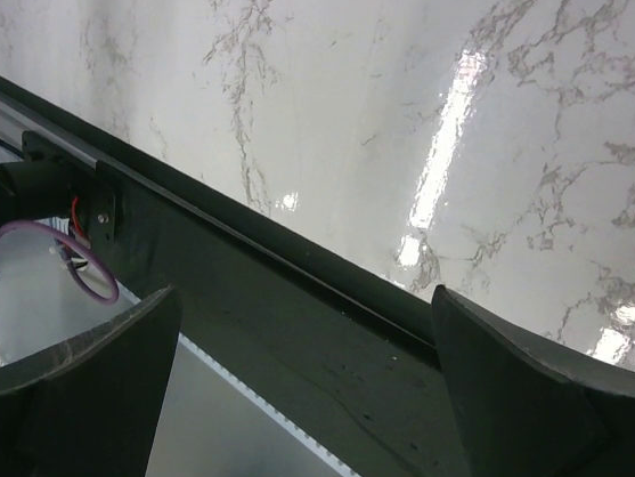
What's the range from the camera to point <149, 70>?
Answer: Around 14.5 inches.
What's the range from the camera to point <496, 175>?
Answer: Around 8.9 inches.
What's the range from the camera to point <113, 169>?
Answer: Around 17.2 inches.
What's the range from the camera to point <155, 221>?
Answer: Around 16.1 inches.
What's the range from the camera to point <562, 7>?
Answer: Around 7.7 inches.
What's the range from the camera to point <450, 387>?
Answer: Around 5.1 inches.
